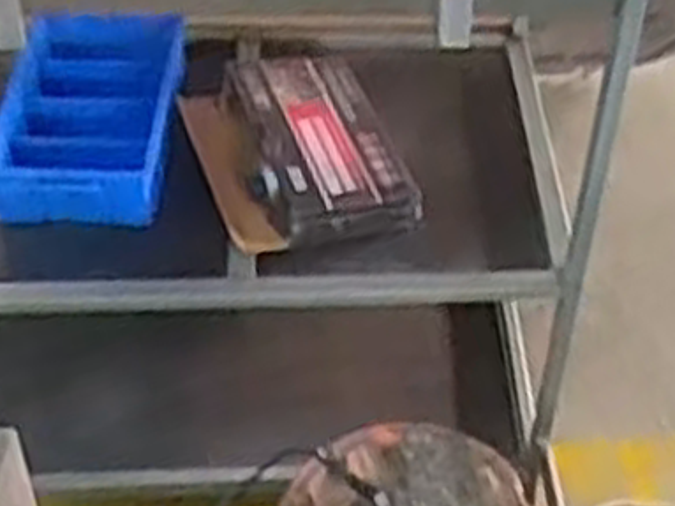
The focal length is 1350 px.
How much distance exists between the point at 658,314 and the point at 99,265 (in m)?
0.969

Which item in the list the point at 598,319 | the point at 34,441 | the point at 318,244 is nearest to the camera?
the point at 318,244

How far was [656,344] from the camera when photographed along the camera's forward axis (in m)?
2.189

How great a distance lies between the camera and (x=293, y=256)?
167.9cm

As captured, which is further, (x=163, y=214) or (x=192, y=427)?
(x=192, y=427)

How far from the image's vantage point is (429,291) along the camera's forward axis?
1.654 m

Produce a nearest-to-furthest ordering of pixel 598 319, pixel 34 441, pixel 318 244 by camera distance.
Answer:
pixel 318 244 < pixel 34 441 < pixel 598 319

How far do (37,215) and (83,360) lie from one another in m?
0.438

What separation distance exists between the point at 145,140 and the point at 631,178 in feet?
3.371

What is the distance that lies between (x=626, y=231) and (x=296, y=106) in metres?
0.841

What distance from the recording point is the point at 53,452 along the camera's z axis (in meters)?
2.014

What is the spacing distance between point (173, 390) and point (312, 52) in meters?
0.560

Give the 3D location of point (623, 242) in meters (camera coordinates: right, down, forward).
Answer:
(0.500, -0.018, 2.343)

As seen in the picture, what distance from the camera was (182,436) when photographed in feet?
6.647

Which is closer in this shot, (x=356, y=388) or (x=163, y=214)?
(x=163, y=214)

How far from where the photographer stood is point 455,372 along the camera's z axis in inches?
79.12

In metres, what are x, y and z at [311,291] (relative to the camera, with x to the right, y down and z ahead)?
(-0.032, 0.048, 1.682)

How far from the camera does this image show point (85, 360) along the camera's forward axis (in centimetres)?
206.7

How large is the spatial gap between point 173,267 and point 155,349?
389 millimetres

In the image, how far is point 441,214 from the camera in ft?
5.866

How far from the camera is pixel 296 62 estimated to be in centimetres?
184.2

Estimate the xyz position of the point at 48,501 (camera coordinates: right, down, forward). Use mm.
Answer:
(-359, 310, 1731)

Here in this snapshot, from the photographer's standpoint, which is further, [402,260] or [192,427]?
[192,427]
